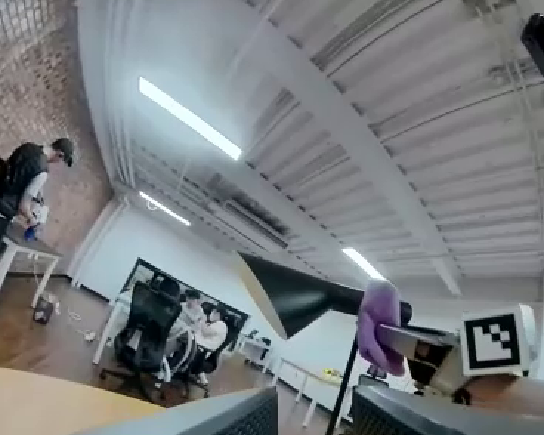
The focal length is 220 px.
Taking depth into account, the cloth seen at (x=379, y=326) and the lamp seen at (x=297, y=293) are 0.13 meters apart.
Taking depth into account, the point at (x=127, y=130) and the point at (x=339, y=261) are 3.83 meters apart.
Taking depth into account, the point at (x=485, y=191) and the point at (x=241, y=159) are 2.88 meters apart.
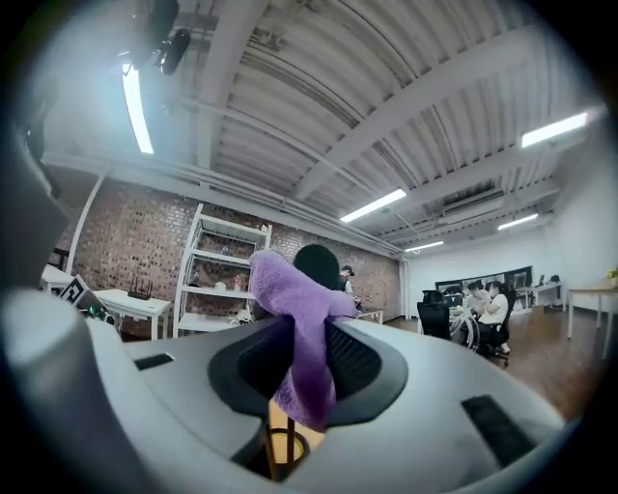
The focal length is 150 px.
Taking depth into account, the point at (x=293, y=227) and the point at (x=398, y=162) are 2.19 meters apart.
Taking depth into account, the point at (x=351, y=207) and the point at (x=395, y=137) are 1.74 meters apart.
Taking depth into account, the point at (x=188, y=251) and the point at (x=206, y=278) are 0.71 meters apart.
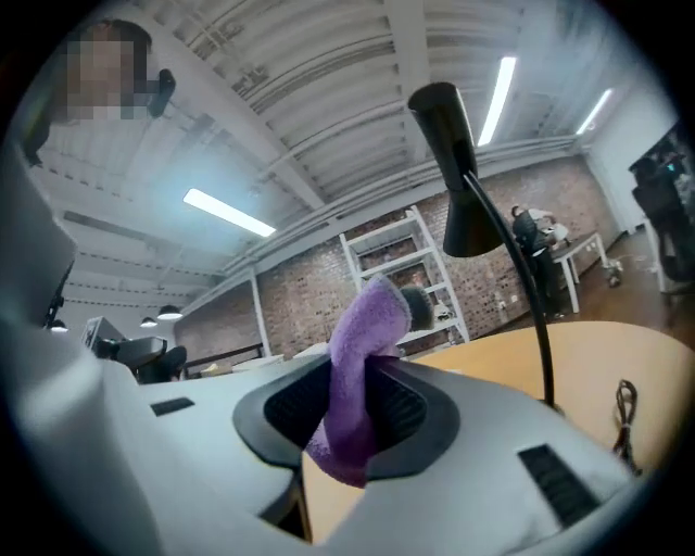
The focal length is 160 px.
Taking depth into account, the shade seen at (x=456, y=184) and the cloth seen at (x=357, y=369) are 0.23 meters apart.
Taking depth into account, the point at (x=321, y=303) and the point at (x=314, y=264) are 0.68 meters apart.
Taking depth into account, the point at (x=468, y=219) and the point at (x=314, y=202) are 2.25 meters apart.
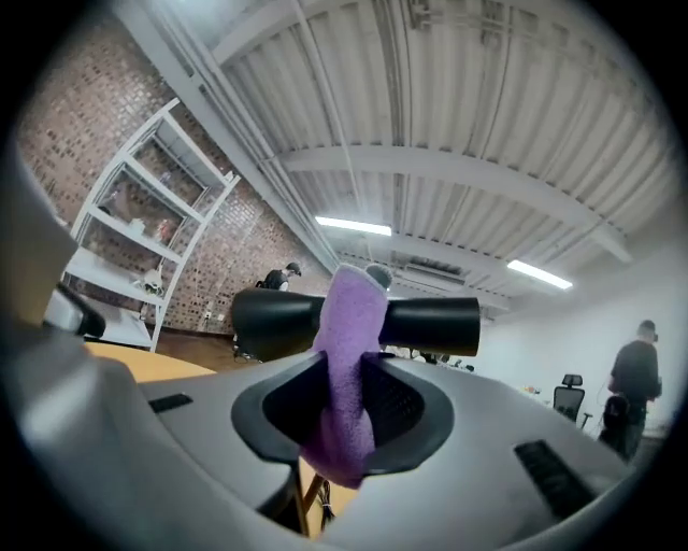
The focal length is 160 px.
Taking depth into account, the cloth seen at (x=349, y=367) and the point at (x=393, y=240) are 3.03 meters apart.
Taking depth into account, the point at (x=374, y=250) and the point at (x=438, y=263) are 1.45 meters apart.
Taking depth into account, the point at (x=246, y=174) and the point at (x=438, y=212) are 2.79 meters apart.
